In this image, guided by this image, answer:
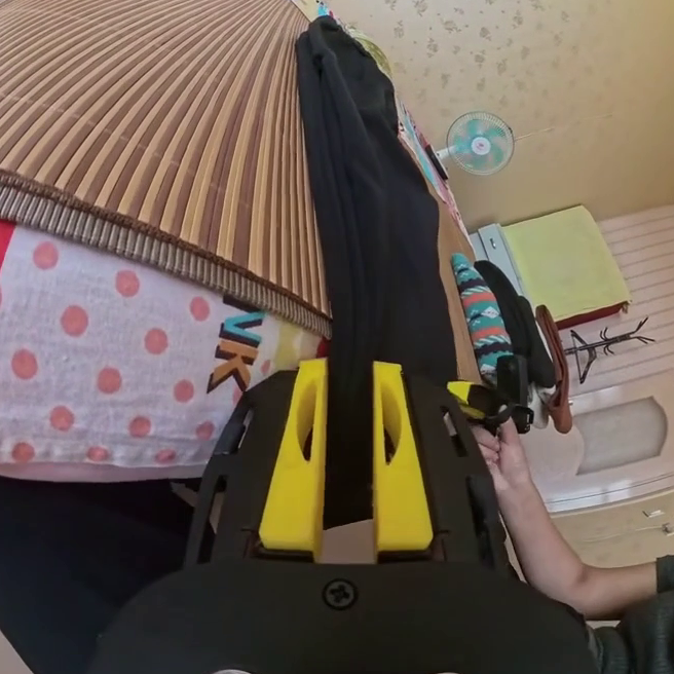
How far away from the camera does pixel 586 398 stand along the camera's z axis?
2.034 metres

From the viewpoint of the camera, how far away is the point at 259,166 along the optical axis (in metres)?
0.187

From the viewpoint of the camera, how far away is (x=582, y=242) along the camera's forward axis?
2.039 metres

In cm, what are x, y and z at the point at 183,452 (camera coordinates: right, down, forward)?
(-8.4, 6.0, 13.6)

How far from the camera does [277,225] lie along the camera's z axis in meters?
0.184

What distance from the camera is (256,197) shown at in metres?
0.175

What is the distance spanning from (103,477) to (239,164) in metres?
0.199

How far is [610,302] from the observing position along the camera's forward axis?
72.21 inches

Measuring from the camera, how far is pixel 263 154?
19.6cm

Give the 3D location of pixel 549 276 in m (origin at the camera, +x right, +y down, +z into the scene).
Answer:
(1.910, -0.599, 2.181)

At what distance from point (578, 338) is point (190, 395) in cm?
303.9

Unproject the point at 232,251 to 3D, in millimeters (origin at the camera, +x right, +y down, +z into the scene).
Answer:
(-56, -46, 147)

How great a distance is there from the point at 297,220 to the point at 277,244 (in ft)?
0.139

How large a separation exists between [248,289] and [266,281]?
1.2cm

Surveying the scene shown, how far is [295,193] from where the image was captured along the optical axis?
21.4 centimetres

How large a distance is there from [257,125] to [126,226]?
6.37 inches

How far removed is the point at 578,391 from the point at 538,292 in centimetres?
101.8

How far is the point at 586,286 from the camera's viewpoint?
6.497 feet
